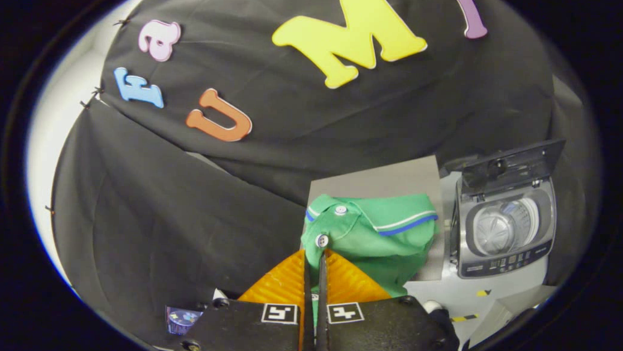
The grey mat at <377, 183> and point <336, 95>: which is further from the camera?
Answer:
point <336, 95>
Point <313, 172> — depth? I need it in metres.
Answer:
approx. 1.026 metres
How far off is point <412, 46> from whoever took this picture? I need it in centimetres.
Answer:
approx. 35.6 centimetres
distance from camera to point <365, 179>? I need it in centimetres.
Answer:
approx. 50.0 centimetres
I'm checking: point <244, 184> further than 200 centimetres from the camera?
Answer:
no
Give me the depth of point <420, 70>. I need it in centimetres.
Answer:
approx. 43.6 centimetres
